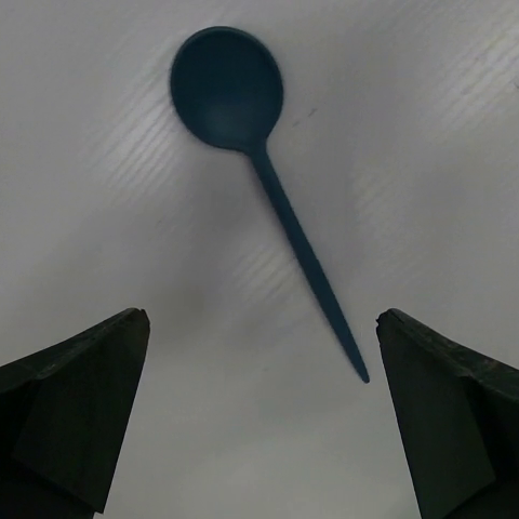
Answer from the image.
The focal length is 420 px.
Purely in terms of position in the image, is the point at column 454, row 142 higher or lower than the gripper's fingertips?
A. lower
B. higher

B.

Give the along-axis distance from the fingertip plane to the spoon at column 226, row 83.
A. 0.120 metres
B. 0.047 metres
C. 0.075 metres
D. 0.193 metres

C.

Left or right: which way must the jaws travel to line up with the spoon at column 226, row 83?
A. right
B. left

B.

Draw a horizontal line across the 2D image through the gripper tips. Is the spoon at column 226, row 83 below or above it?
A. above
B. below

A.

